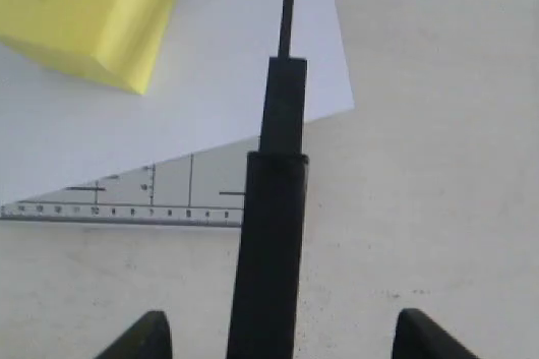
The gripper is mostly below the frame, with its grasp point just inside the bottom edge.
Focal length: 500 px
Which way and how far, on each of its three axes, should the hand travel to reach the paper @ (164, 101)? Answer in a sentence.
Shift 0.062 m to the left, 0.033 m up and 0.175 m forward.
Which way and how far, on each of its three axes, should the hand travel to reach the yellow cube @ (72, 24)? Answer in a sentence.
Shift 0.087 m to the left, 0.071 m up and 0.128 m forward.
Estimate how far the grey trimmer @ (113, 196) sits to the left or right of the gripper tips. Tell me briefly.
About 0.089 m to the left.
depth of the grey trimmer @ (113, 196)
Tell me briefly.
Around 0.270 m.
